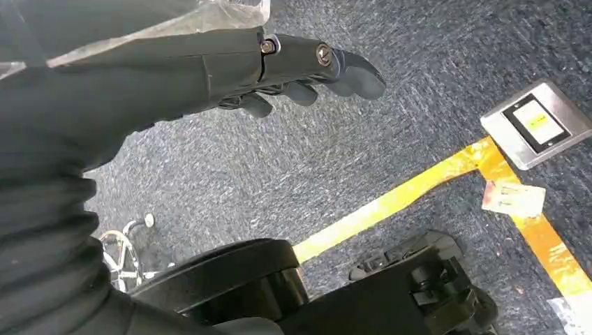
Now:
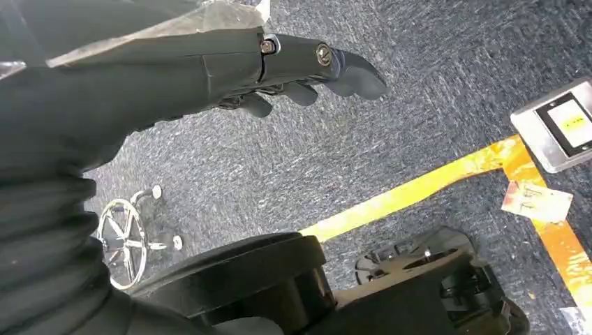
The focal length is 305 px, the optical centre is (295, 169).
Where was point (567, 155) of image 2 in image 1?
[535, 152]
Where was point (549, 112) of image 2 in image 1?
[515, 112]
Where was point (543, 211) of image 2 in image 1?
[520, 207]
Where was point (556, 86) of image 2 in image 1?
[517, 89]
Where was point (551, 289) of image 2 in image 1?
[537, 282]
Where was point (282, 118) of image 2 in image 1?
[267, 138]
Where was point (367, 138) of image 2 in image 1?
[350, 151]
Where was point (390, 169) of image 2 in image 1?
[374, 179]
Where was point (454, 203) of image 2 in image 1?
[437, 206]
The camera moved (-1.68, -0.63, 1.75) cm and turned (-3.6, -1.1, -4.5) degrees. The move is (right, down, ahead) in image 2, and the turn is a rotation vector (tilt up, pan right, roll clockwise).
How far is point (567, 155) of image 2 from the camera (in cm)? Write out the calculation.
Match in image 1: (535, 152)
Lens distortion: small
Corrected for the turn = (535, 152) rotated by (3.6, 1.1, 4.5) degrees = (547, 152)
Shift in x = 547 - 567 = -20 px
Pixels from centre = 547 - 295 = 252 px
Depth = (focal length * move right - pixels from centre * move ahead) / shift = (305 * (-1.68) - 252 * 1.75) / (-20) = (-512.4 - 441) / (-20) = -953.4 / (-20) = 47.7 cm
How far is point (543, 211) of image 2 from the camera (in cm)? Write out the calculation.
Match in image 1: (520, 207)
Lens distortion: small
Corrected for the turn = (520, 207) rotated by (3.6, 1.1, 4.5) degrees = (524, 206)
Shift in x = 524 - 543 = -19 px
Pixels from centre = 524 - 295 = 229 px
Depth = (focal length * move right - pixels from centre * move ahead) / shift = (305 * (-1.68) - 229 * 1.75) / (-19) = (-512.4 - 400.75) / (-19) = -913.15 / (-19) = 48.1 cm
